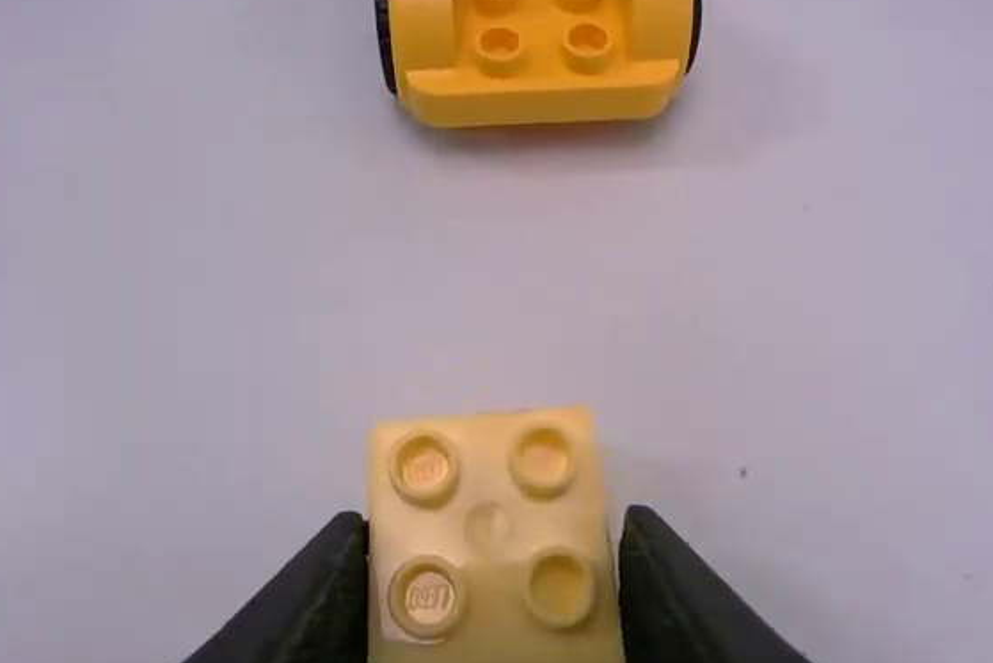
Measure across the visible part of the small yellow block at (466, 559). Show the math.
Actual size ≈ 3.1 cm
Edge pixels: (370, 559), (615, 559)
Size in pixels = 615 − 370 = 245 px
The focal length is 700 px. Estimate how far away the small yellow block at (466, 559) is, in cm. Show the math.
Depth = focal length × actual size / size in pixels = 700 × 3.1 / 245 = 8.9 cm
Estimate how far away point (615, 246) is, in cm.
13.4
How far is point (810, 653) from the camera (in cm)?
10.2
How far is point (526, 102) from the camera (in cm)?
12.8
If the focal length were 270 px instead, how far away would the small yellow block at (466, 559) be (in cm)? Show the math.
Depth = focal length × actual size / size in pixels = 270 × 3.1 / 245 = 3.4 cm
